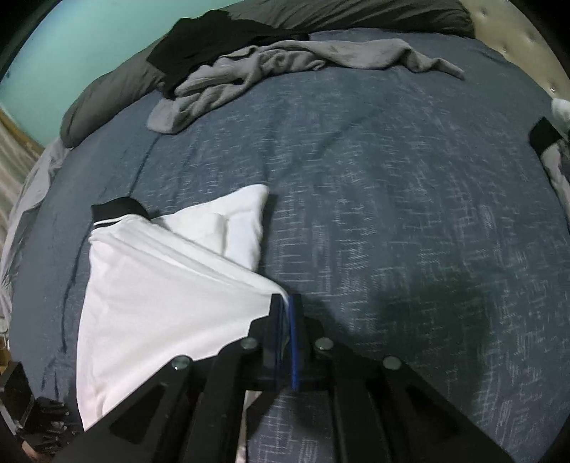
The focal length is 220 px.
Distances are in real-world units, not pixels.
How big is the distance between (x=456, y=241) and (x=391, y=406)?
123mm

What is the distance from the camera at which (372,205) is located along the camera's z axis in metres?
0.152

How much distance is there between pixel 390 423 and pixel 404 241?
4.57 inches

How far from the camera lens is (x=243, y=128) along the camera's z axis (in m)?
0.238

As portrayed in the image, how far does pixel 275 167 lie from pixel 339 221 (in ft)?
0.272

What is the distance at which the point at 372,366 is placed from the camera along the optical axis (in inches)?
2.59

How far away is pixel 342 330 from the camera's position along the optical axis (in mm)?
124

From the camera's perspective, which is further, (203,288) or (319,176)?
(319,176)

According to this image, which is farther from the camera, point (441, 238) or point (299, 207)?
point (299, 207)

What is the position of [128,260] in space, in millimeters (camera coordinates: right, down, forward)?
(-132, 12, 151)

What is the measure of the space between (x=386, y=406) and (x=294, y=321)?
0.178 ft

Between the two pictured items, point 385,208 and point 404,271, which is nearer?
point 404,271

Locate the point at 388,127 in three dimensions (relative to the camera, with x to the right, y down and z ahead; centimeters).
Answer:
(10.2, -11.9, 18.2)

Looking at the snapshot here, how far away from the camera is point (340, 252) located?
14.5 centimetres

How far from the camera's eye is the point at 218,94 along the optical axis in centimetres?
28.9

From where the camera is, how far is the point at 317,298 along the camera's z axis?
0.136 m

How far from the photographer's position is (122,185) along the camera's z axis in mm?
275

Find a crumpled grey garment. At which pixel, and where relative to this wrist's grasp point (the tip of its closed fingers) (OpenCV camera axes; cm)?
[249,74], offset (-6.2, -31.7, 14.9)
